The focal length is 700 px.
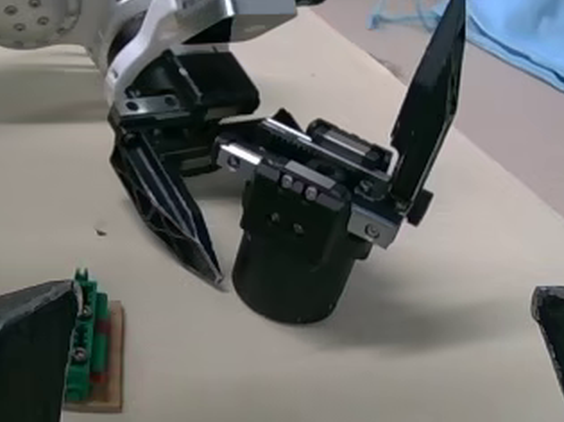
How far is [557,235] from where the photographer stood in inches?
15.60

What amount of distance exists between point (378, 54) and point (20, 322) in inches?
20.87

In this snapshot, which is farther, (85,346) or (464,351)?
(464,351)

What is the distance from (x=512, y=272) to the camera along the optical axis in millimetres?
350

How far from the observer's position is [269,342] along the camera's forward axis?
10.46 inches

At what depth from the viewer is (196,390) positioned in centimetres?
23.7

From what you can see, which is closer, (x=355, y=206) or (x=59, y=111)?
(x=355, y=206)

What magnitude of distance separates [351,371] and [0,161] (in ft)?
0.611

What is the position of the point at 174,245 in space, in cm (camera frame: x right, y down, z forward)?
(-4.5, 1.5, 29.1)

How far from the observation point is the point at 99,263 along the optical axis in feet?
0.909

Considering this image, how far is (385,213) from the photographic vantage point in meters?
0.249

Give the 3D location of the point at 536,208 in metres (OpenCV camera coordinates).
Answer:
(0.151, -0.001, 0.418)

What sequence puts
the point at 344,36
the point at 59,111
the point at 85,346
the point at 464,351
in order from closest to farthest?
the point at 85,346 < the point at 464,351 < the point at 59,111 < the point at 344,36

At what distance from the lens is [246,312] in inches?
10.89

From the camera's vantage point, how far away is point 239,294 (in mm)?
281

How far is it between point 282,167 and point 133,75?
10.3cm

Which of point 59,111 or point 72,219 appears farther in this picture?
point 59,111

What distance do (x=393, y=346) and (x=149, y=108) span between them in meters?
0.142

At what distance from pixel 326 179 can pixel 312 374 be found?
73 mm

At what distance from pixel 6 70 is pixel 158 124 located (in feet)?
0.487

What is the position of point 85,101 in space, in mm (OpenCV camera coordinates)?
(-110, -60, 385)

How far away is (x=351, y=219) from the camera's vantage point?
24.8 centimetres

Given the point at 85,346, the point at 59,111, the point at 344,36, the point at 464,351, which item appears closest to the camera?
the point at 85,346
